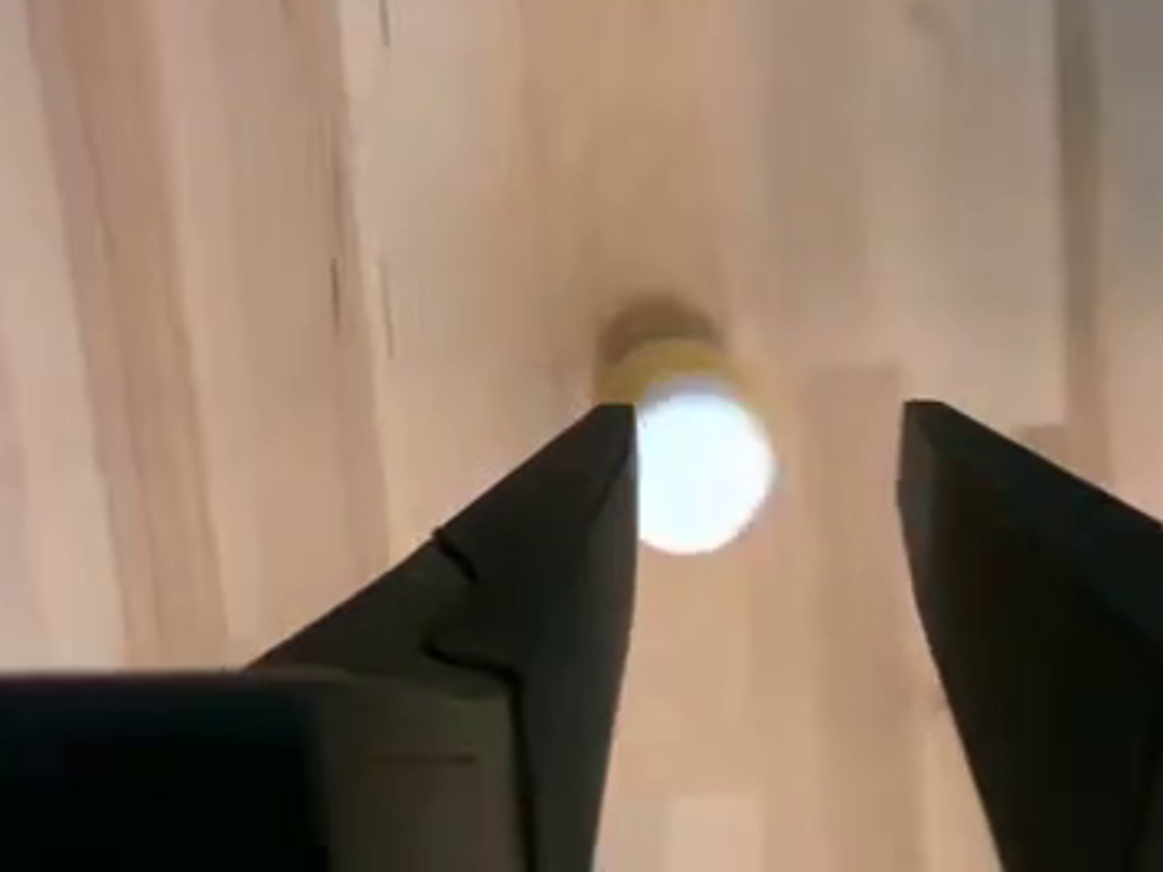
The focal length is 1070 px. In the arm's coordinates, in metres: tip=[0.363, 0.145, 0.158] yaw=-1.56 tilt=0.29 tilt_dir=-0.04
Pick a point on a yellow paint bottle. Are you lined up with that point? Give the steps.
Yellow paint bottle: at (694, 455)
Going straight down, the gripper lands at: (723, 308)
Error right in the picture ~ -0.009 m
Error up in the picture ~ -0.015 m
Picture right, in the arm's axes = (cos(yaw), sin(yaw)) = (cos(-1.56), sin(-1.56)) = (0.011, -1.000)
Picture up, in the arm's axes = (-sin(yaw), cos(yaw)) = (1.000, 0.011)
Move = error right * picture right + error up * picture up = -0.009 * (0.011, -1.000) + (-0.015) * (1.000, 0.011) = (-0.015, 0.009) m
New position = tip + move = (0.363, 0.145) + (-0.015, 0.009) = (0.348, 0.154) m
Length of the move = sqrt((-0.015)**2 + 0.009**2) = 0.017 m
Lined up (within 0.02 m)? 0.017 < 0.02, so yes
